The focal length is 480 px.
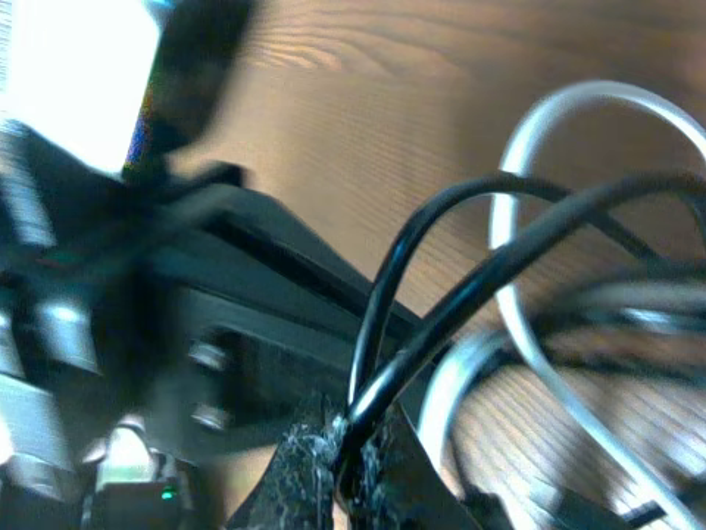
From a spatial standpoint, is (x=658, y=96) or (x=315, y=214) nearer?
(x=658, y=96)

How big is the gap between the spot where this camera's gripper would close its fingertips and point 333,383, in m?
0.018

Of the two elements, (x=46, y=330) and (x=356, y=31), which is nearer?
(x=46, y=330)

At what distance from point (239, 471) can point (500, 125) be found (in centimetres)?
33.1

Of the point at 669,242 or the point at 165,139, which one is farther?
the point at 669,242

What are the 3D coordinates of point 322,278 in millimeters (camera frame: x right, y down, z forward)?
(-8, 4, 128)

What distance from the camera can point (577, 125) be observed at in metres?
0.191

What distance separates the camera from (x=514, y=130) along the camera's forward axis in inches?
8.64

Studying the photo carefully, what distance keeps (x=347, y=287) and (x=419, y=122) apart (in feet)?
0.604

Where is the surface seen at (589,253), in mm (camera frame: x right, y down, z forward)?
(84, -4, 172)

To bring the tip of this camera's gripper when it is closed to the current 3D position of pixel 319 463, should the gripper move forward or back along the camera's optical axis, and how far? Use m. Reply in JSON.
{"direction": "back", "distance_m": 0.023}

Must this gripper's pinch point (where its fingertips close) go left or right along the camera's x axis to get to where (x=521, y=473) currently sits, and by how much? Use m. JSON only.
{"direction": "right", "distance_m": 0.066}

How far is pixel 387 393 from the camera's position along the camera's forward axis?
85mm

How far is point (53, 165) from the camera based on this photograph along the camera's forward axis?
0.106 meters

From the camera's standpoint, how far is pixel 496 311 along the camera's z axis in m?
0.204

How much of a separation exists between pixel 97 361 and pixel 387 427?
6.3 cm

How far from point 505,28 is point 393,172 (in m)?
0.098

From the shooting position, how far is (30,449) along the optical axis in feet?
0.353

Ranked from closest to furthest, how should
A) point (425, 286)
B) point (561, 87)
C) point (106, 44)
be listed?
point (106, 44) → point (561, 87) → point (425, 286)

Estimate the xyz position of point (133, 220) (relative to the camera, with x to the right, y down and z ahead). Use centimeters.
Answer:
(-5.8, -1.2, 12.4)

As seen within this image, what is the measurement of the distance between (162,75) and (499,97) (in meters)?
0.181

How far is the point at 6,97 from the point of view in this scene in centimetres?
9.8

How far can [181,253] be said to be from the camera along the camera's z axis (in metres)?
0.114

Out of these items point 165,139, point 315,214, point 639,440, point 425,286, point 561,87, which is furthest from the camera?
point 315,214

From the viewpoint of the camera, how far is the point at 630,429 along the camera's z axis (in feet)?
0.494

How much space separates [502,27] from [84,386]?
0.241 metres

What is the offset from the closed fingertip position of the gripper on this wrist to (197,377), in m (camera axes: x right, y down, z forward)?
(-0.034, -0.007, 0.019)
